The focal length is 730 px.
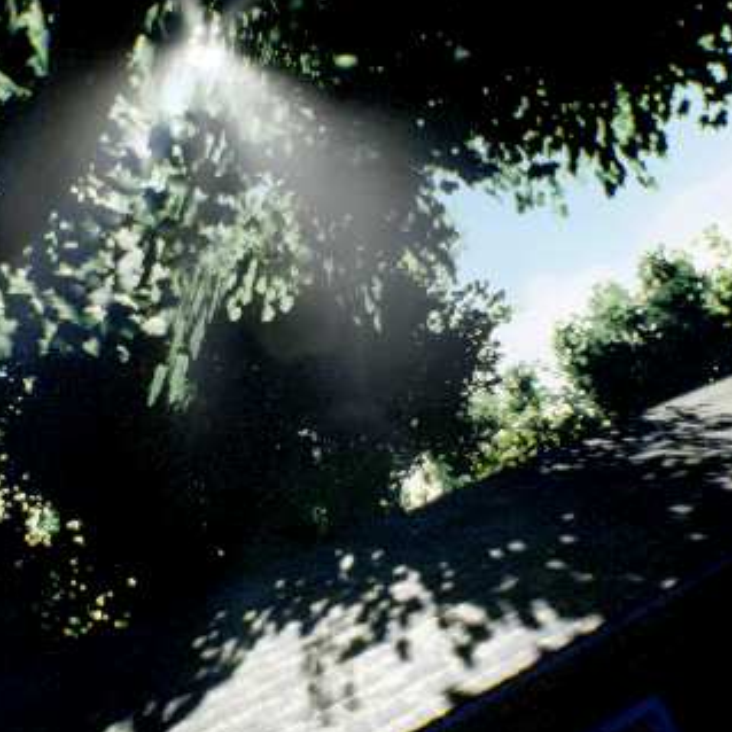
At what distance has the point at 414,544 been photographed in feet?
33.3

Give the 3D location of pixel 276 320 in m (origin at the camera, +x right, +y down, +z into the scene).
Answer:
(-3.07, -1.52, 24.48)

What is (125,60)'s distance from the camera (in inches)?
170

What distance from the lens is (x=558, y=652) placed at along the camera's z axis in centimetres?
568

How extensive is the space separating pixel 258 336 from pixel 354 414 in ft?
16.1

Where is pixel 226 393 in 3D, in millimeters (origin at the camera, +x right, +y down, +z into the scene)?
(-5038, 992, 25743)

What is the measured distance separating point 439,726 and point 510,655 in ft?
2.82

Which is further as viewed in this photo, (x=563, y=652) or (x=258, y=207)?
(x=258, y=207)

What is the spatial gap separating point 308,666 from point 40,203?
15.5ft

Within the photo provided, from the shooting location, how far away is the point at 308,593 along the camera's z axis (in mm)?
9271

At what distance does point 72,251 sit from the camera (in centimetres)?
527

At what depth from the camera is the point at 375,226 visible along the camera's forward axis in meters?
11.7

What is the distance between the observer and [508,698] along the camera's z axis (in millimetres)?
6642

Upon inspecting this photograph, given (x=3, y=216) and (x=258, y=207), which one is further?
(x=258, y=207)

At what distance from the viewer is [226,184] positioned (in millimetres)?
6240

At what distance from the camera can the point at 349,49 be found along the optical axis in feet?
35.5

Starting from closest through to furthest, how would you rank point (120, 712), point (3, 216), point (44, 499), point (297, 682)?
1. point (3, 216)
2. point (297, 682)
3. point (120, 712)
4. point (44, 499)

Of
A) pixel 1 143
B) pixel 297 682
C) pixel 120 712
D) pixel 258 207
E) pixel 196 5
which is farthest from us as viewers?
pixel 258 207

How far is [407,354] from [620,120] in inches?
601

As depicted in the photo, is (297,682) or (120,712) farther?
(120,712)

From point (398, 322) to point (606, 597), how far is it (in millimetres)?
17689

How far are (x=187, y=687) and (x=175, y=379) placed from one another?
138 inches

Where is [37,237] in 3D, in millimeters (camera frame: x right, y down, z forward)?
(-2062, -801, 4471)
